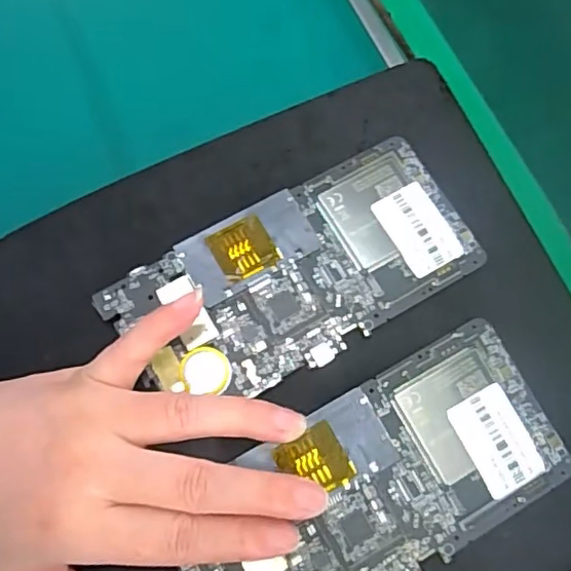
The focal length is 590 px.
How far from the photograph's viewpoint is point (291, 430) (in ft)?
0.736

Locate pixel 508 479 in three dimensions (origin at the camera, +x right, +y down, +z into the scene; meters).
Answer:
(0.089, 0.077, 0.235)

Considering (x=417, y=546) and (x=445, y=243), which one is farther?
(x=445, y=243)

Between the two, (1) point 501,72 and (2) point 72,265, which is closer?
(2) point 72,265

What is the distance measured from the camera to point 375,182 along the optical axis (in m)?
0.266

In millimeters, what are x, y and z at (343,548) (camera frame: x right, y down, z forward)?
(22, 101, 227)

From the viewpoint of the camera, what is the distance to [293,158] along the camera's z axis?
274 mm

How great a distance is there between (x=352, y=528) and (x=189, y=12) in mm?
394

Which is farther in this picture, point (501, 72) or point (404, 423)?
point (501, 72)

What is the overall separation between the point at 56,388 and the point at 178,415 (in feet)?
0.165

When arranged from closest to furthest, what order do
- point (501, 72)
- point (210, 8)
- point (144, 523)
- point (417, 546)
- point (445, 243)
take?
1. point (144, 523)
2. point (417, 546)
3. point (445, 243)
4. point (501, 72)
5. point (210, 8)

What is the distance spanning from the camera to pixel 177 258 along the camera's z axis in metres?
0.254

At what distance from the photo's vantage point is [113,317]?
25.0 centimetres

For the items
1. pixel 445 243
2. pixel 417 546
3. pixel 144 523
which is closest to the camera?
pixel 144 523

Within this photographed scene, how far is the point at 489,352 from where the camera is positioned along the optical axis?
0.804ft

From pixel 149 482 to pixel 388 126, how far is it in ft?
0.618

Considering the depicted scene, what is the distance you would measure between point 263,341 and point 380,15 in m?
0.214

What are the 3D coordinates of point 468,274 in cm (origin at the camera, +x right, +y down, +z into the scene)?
(8.0, -0.5, 25.9)

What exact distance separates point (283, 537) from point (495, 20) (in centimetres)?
29.2

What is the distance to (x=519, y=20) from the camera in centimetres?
33.2

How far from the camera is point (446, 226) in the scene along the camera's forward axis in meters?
0.264

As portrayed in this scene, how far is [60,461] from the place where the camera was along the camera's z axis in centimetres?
20.5

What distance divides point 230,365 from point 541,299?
0.139 meters
